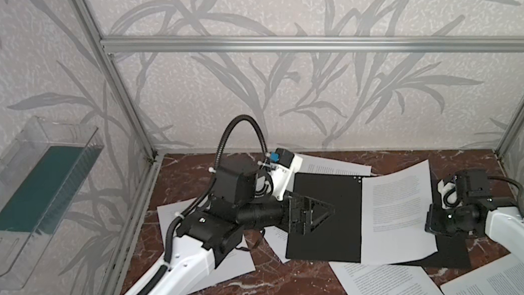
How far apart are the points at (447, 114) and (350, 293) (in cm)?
65.4
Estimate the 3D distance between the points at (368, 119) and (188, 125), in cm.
58.2
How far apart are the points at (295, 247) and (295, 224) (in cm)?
35.6
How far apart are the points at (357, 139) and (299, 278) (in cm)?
52.6
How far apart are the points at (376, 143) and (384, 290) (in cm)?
52.3
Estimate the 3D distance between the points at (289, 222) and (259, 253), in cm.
37.5
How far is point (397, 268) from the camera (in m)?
0.97
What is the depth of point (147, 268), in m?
0.97
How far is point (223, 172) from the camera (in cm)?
58.0
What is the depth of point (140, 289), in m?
0.47
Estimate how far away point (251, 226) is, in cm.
64.7
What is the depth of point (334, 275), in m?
0.95
